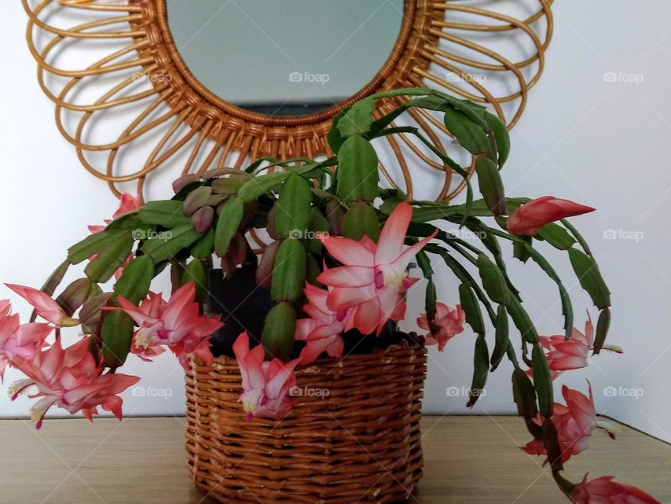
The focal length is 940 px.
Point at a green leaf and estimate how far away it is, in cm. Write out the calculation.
Pixel: (542, 381)
Opposite edges: (537, 343), (548, 417)
Span in pixels = sqrt((548 - 537)^2 + (417 - 343)^2) = 75 px
Physical span: about 4.7 cm
Depth = focal length * physical span / span in pixels = 940 * 4.7 / 75 = 58.9 cm
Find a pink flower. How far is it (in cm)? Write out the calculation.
Pixel: (372, 273)
Opposite edges: (347, 329), (405, 202)
Span in pixels = sqrt((405 - 347)^2 + (329 - 202)^2) = 140 px
Physical span: about 8.1 cm
Depth = focal length * physical span / span in pixels = 940 * 8.1 / 140 = 54.4 cm
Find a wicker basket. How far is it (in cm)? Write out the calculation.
Pixel: (313, 435)
Opposite edges: (188, 452), (417, 421)
Span in pixels = sqrt((417 - 188)^2 + (452 - 421)^2) = 231 px
Physical span: about 16.3 cm
Depth = focal length * physical span / span in pixels = 940 * 16.3 / 231 = 66.3 cm
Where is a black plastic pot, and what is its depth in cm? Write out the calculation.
Pixel: (254, 312)
Opposite edges: (205, 301), (395, 342)
Span in pixels = sqrt((395 - 205)^2 + (342 - 301)^2) = 194 px
Physical span: about 13.9 cm
Depth = focal length * physical span / span in pixels = 940 * 13.9 / 194 = 67.4 cm
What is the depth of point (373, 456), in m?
0.664
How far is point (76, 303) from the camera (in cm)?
60.9
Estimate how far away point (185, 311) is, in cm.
58.6
